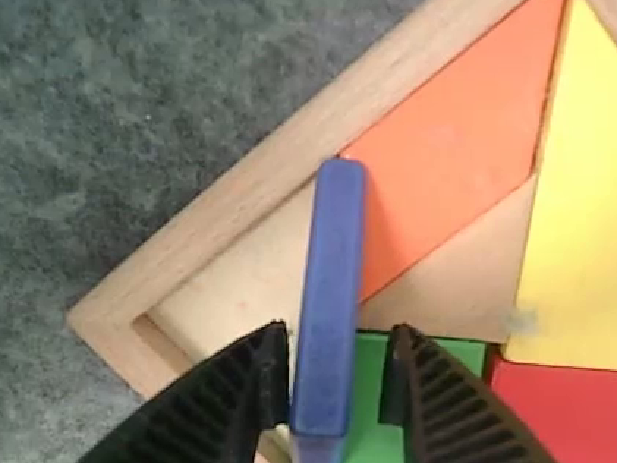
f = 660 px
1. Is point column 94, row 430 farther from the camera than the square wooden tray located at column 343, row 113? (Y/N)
Y
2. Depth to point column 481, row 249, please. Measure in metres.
The depth of point column 481, row 249 is 0.127 m.
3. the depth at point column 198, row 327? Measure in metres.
The camera is separated from point column 198, row 327 by 0.139 m.
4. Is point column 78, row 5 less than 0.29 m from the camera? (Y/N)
Y
